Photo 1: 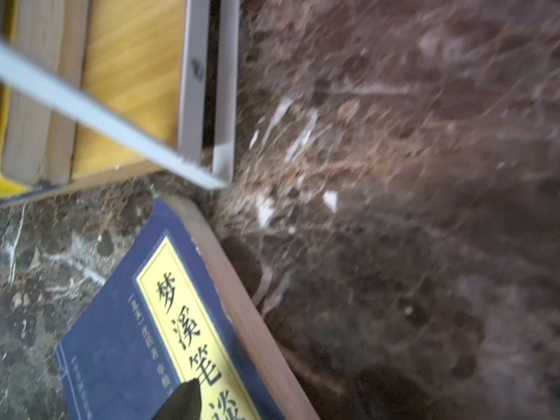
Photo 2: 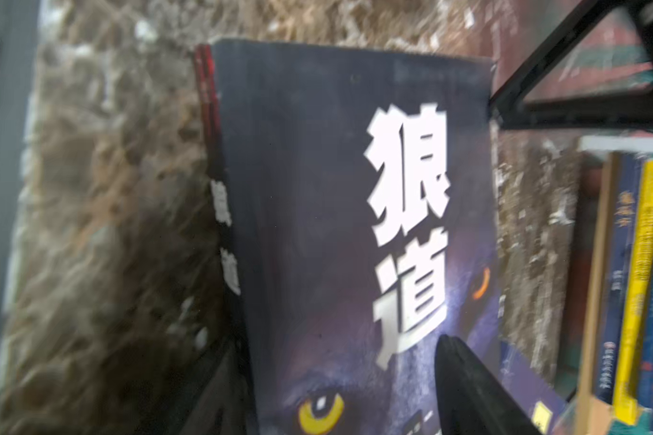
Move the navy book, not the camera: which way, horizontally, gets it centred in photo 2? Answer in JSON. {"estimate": "left"}
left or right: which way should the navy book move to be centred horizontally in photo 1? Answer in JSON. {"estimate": "right"}
